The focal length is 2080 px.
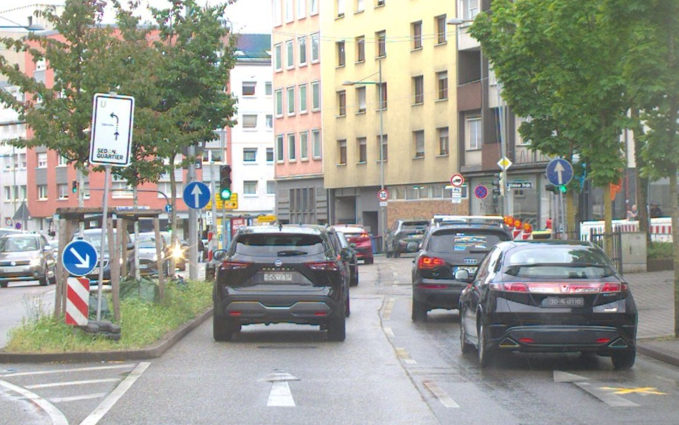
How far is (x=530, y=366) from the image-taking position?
23.0 meters

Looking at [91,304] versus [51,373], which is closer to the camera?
[51,373]

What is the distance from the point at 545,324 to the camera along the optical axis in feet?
74.8

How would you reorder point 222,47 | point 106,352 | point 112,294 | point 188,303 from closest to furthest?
point 106,352 → point 112,294 → point 188,303 → point 222,47

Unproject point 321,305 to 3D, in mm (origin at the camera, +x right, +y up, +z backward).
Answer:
(-244, -1237, -27923)

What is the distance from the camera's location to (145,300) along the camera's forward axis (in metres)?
30.3

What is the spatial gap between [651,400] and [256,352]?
7.25m

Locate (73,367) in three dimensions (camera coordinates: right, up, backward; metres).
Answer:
(-2.87, -1.66, -22.41)

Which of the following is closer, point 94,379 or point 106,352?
point 94,379

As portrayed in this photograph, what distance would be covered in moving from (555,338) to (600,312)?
62 centimetres

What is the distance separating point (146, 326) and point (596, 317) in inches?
233

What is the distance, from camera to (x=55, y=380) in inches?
805

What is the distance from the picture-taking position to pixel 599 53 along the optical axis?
122 ft

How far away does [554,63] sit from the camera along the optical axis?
150 feet

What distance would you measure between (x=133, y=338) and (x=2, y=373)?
3002 millimetres

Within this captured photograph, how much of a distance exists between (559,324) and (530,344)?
430mm

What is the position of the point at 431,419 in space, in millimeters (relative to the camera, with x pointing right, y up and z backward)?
(748, -1665, -16893)

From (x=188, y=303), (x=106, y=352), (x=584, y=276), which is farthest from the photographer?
(x=188, y=303)

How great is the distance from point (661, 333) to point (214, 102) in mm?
8526

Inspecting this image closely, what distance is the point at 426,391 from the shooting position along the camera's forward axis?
19449mm

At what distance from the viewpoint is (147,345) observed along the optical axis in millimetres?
24384

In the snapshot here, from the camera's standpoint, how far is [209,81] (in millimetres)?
39554

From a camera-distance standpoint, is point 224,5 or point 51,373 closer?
point 51,373
